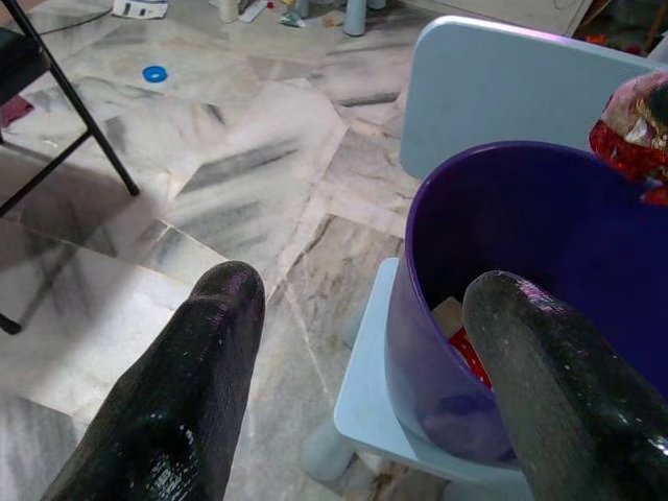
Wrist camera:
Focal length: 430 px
Which of the point at (383, 146) or the point at (212, 241) is the shorter distance from the camera?
the point at (212, 241)
Depth to the point at (279, 355), please. No need to be exact.
about 87 centimetres
Report the depth value at the point at (379, 172). No need to be exact.
about 121 centimetres
Next, the distance between the point at (212, 241) and the point at (437, 58). No need to be exact.
about 72 centimetres
Pick the farther one: the point at (126, 172) or the point at (437, 58).
the point at (126, 172)
Is the point at (2, 222) less than 230 centimetres out from the lens? Reply YES or NO.
YES
Determine the distance from the point at (2, 222) to the point at (379, 172). No need to be exact.
about 94 centimetres
Estimate the real-world distance between the point at (126, 172) and the point at (383, 146). No need to be exact.
about 71 centimetres
